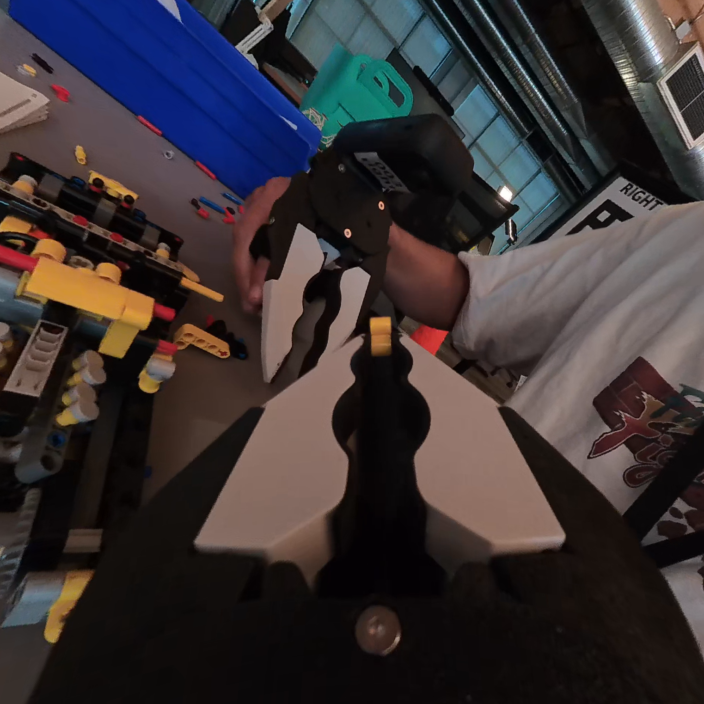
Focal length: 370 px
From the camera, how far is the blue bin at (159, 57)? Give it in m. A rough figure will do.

0.40 m

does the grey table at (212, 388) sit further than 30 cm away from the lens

No

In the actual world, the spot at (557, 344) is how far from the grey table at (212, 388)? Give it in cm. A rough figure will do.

32 cm

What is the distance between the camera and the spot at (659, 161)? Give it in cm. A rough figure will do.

429 cm

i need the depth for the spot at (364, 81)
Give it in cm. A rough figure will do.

119 cm

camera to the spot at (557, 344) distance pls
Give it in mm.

356 mm

